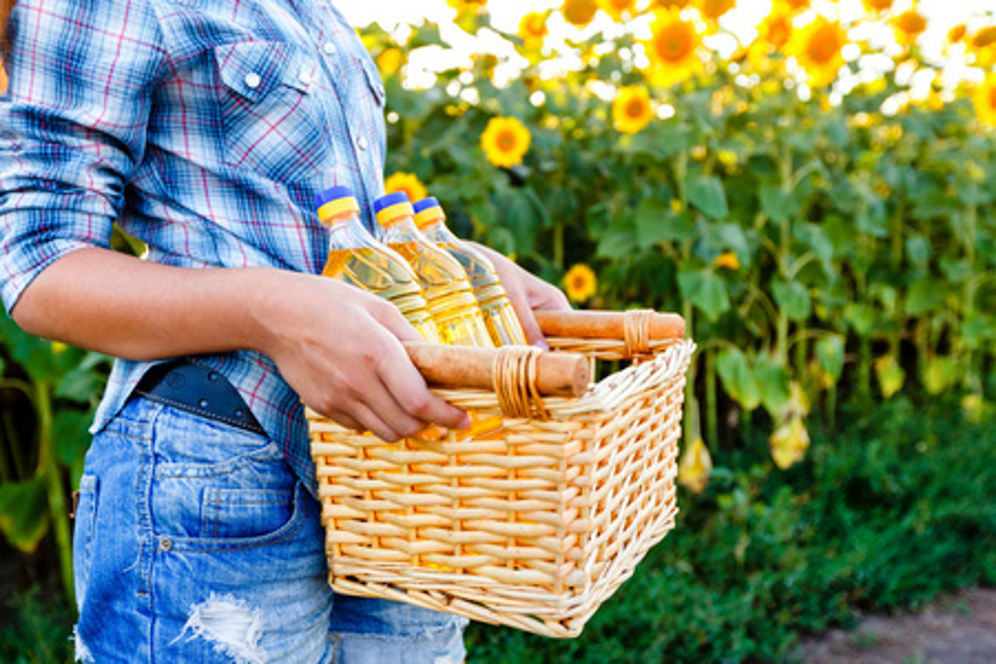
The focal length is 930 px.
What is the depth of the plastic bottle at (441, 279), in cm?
84.0
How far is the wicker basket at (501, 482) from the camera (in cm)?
71.6
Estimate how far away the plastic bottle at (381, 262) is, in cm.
77.8
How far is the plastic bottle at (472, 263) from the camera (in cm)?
91.2
